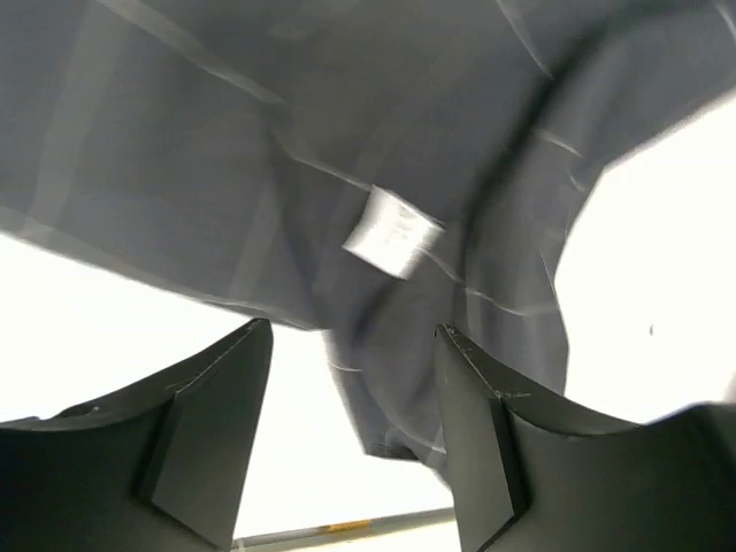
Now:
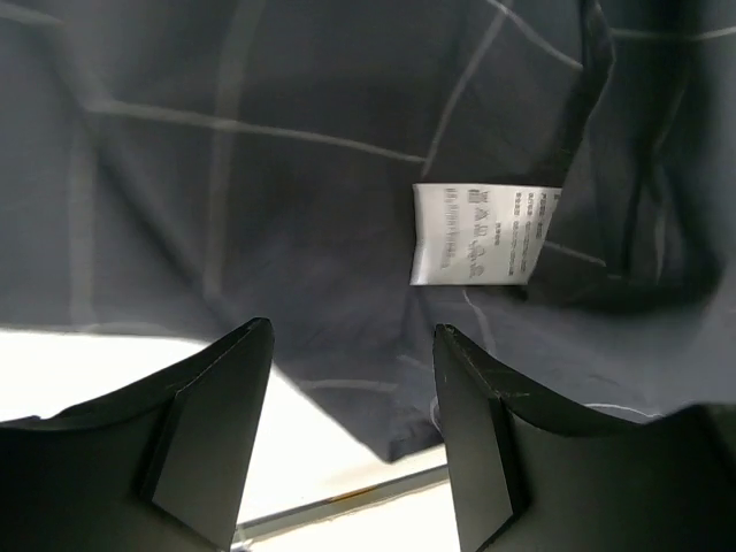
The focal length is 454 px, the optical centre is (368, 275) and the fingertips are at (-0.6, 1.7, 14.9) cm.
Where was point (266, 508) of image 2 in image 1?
[264, 528]
